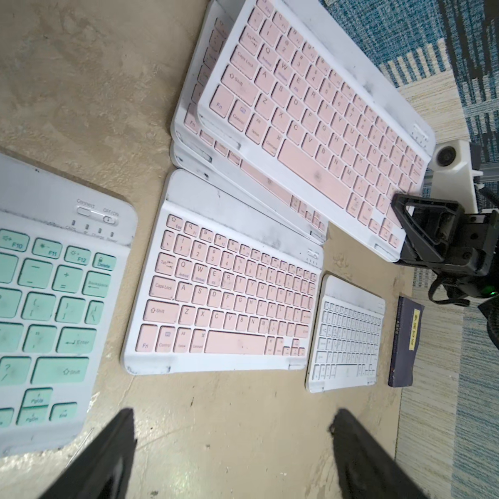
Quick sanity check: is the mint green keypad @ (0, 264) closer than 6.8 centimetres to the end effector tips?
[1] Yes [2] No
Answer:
2
